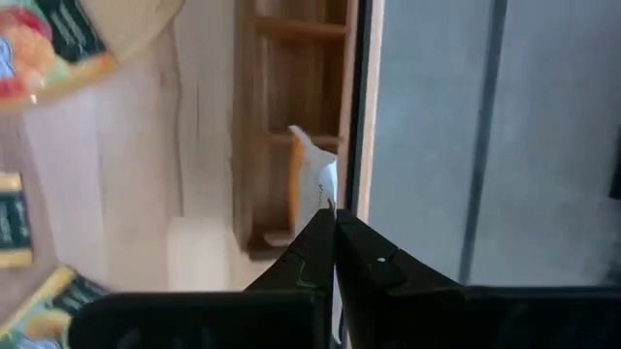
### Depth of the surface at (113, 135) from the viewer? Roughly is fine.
0.2 meters.

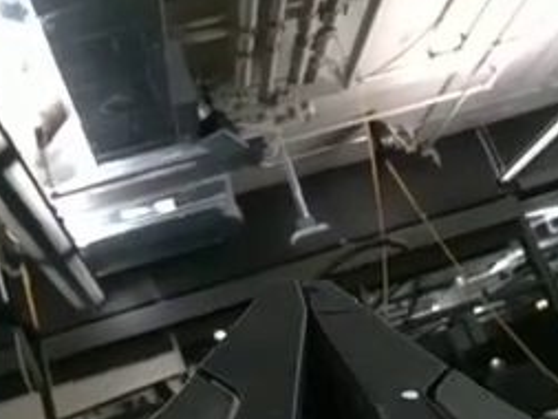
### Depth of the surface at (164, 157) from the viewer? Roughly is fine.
3.8 meters.

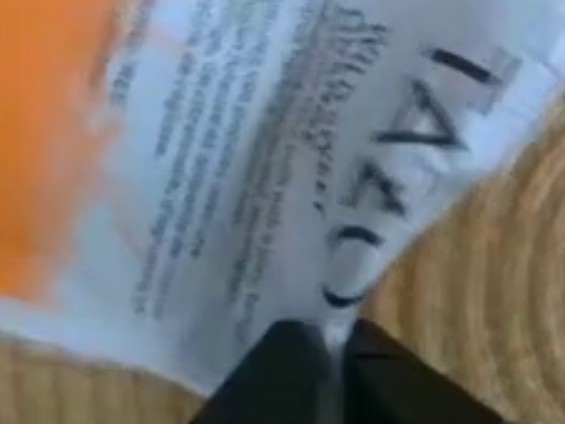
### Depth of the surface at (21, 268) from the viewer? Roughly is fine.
0.1 meters.

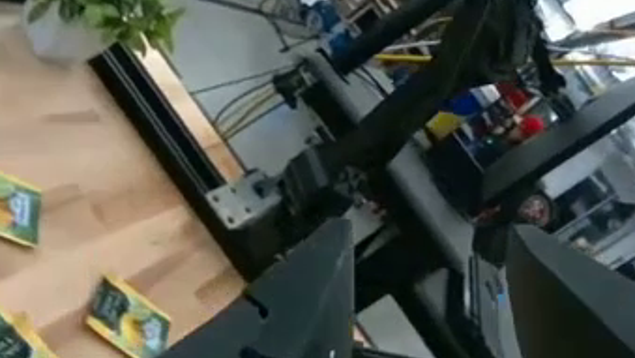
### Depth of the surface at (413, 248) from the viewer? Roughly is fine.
1.1 meters.

